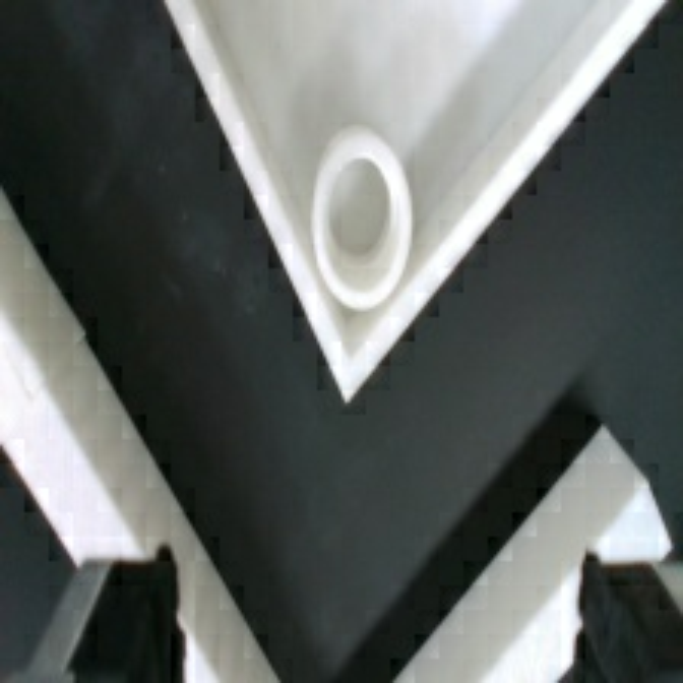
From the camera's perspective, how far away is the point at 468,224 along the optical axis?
0.516 feet

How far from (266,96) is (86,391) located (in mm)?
89

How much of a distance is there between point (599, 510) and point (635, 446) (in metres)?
0.037

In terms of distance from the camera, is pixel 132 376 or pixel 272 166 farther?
pixel 132 376

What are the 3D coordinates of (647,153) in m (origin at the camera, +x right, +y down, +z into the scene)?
(0.116, -0.040, 0.186)

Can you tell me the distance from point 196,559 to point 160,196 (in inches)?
3.14

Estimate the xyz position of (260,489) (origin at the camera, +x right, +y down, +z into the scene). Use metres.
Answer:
(-0.036, 0.036, 0.201)

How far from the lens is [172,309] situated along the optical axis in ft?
0.616

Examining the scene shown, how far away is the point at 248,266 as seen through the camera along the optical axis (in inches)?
7.33

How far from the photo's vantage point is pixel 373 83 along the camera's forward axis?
0.574 ft

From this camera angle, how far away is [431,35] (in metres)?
0.173

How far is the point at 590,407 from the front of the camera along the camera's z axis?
0.663ft

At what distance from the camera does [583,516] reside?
188 mm

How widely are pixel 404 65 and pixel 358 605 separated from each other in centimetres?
12.8

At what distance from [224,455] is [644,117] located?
18.1cm

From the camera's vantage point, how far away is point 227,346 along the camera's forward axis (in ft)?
0.626

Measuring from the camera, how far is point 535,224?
18.8 cm

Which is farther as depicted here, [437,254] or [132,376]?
[132,376]

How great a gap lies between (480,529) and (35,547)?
0.187 m

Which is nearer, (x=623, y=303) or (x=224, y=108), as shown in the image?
(x=224, y=108)

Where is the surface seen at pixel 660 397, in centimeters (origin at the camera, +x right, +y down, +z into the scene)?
(13.2, 1.5, 20.4)
